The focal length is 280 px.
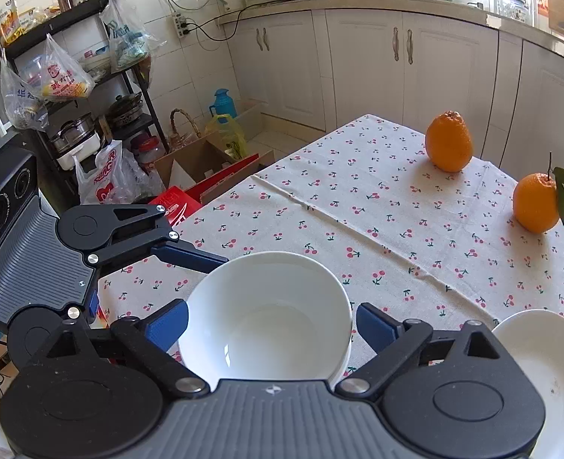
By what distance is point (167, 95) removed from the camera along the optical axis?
1.513 meters

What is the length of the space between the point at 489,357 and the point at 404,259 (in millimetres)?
229

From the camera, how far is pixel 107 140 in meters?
1.152

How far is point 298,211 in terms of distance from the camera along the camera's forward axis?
0.364m

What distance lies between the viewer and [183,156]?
1.063 m

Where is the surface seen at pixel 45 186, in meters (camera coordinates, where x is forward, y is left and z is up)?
(0.952, 1.108, 0.215)

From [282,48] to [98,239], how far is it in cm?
151.4

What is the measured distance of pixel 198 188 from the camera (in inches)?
32.31

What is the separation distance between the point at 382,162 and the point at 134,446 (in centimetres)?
44.9

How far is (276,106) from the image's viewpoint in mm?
1657

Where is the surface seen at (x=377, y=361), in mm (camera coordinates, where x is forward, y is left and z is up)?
(66, -26, -35)

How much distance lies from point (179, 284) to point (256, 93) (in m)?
1.718

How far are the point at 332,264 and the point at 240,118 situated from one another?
60.18 inches

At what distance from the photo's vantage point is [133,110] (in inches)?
49.21

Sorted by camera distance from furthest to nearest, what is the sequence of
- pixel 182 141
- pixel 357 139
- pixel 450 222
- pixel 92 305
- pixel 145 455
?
1. pixel 182 141
2. pixel 357 139
3. pixel 450 222
4. pixel 92 305
5. pixel 145 455

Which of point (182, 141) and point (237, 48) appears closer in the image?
point (182, 141)

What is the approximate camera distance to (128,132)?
1212mm

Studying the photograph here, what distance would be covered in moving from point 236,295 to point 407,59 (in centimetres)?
111.0

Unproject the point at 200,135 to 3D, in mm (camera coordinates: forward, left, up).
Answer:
(1340, 417, 485)

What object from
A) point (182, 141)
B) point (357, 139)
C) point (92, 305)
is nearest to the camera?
point (92, 305)

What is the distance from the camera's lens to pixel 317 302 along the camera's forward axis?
0.562 ft

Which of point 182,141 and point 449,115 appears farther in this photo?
point 182,141

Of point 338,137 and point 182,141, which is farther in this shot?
point 182,141
